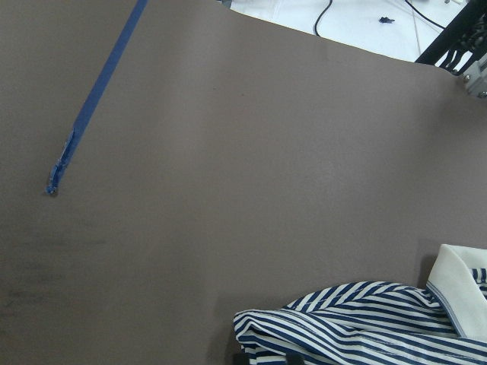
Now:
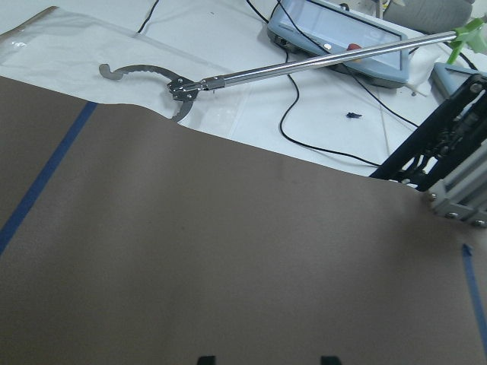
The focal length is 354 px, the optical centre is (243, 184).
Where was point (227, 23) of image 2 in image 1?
out of view
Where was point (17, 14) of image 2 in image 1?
out of view
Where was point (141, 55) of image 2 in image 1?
out of view
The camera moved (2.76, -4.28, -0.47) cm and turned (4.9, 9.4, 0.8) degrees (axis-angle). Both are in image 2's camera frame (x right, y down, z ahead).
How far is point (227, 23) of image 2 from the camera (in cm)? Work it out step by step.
In image 1: out of view, so can't triangulate
Depth ≈ 72.0 cm
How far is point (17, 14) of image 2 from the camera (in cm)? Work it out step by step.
In image 1: out of view, so can't triangulate
Depth ≈ 53.1 cm
